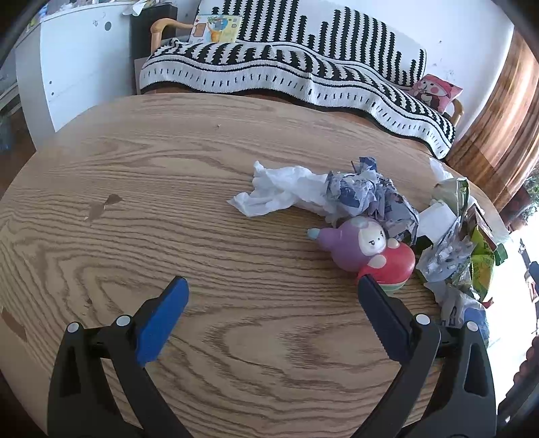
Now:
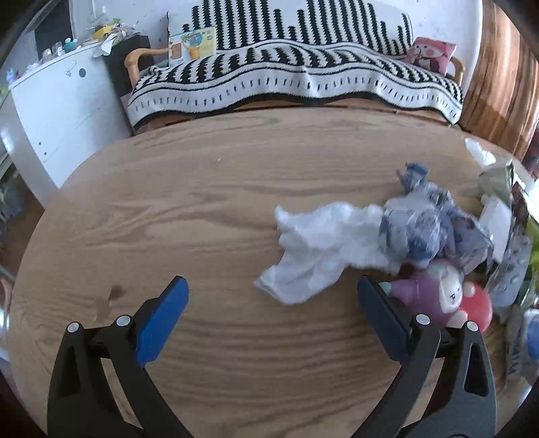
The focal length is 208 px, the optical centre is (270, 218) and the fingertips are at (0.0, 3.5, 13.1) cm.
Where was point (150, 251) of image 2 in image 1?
[149, 174]
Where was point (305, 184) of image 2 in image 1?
[282, 155]
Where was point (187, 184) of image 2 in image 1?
[189, 136]
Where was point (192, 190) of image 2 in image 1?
[192, 140]
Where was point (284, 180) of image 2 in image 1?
[268, 149]
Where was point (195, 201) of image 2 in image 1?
[193, 148]
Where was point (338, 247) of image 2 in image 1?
[293, 190]
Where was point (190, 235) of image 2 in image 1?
[184, 167]
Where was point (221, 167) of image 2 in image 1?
[220, 131]
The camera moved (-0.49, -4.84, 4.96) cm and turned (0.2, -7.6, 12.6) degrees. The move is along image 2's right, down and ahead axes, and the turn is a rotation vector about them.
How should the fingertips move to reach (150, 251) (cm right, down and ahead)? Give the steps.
In image 1: (149, 174)
Lens distortion: too large to triangulate
Estimated depth ≈ 15.4 cm
Right of the camera ≈ -10.3 cm
Down from the camera ≈ 2.8 cm
From the fingertips = (right, down, depth) - fingertips = (-10.3, 2.8, 15.4) - (0.0, 3.5, 13.1) = (-10.3, -0.7, 2.3) cm
Between the fingers? no
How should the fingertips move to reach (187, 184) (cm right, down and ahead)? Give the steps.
In image 1: (189, 136)
Lens distortion: too large to triangulate
Estimated depth ≈ 20.4 cm
Right of the camera ≈ -8.7 cm
Down from the camera ≈ -3.6 cm
From the fingertips = (right, down, depth) - fingertips = (-8.7, -3.6, 20.4) - (0.0, 3.5, 13.1) = (-8.7, -7.1, 7.3) cm
Between the fingers? no
